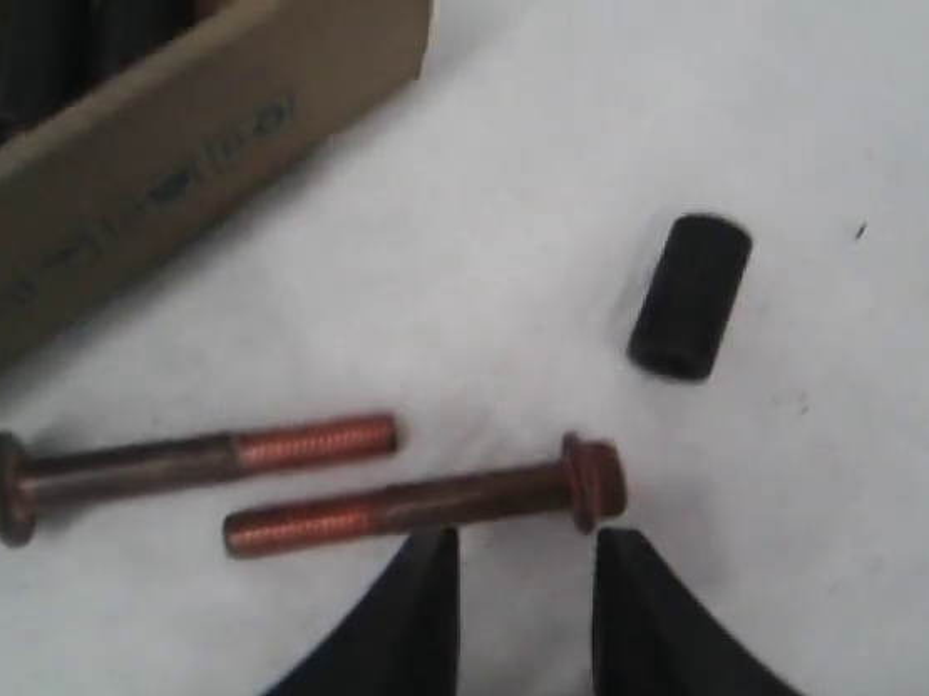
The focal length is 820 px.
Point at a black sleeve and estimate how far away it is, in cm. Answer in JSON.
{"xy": [688, 296], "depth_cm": 16.7}
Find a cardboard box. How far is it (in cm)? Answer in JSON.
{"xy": [171, 136], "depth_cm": 13.4}
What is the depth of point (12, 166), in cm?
11.5
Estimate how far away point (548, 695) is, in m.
0.163
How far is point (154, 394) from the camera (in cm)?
16.2
